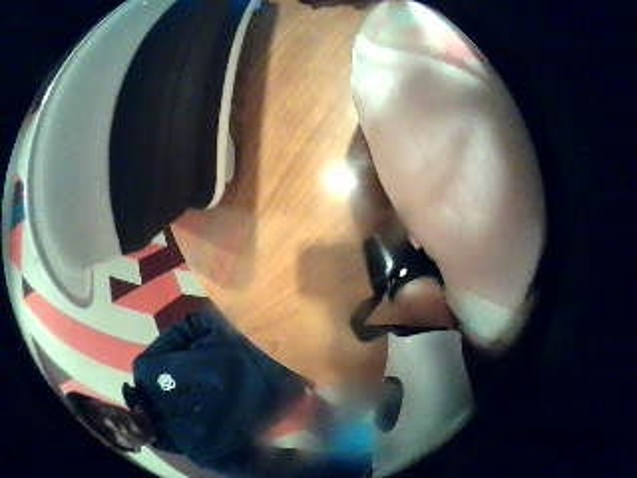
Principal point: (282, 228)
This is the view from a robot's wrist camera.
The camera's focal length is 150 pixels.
closer to camera (the surface at 210,154 vs the surface at 190,333) = The surface at 210,154.
straight-line distance the surface at 190,333 to the surface at 210,154 = 55 cm.
the surface at 221,156 camera range = 10 cm.
the surface at 217,162 camera depth = 10 cm.
closer to camera (the surface at 225,94 vs the surface at 231,343) = The surface at 225,94.
depth to the surface at 206,194 = 11 cm.
3D dist the surface at 221,156 to the surface at 231,343 = 49 cm.
